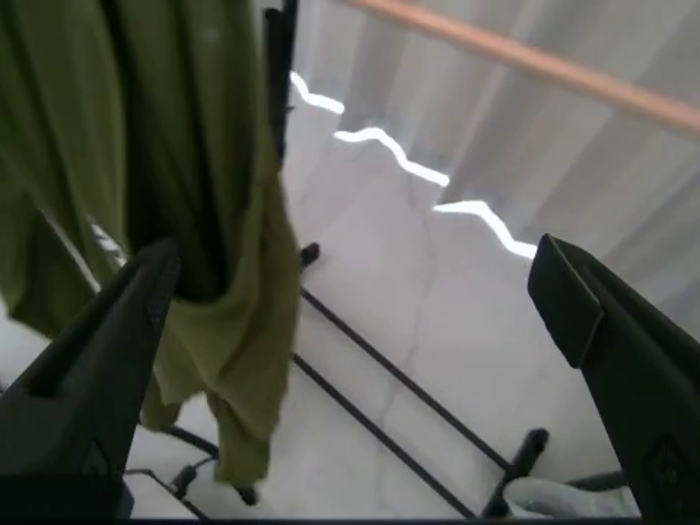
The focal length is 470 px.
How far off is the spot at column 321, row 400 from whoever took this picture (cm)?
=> About 106.4 centimeters
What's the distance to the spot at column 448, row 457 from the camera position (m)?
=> About 1.050 meters
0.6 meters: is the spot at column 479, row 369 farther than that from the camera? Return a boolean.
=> True
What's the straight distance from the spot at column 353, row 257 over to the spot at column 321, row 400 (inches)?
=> About 15.6 inches
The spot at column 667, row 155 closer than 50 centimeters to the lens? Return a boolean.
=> False
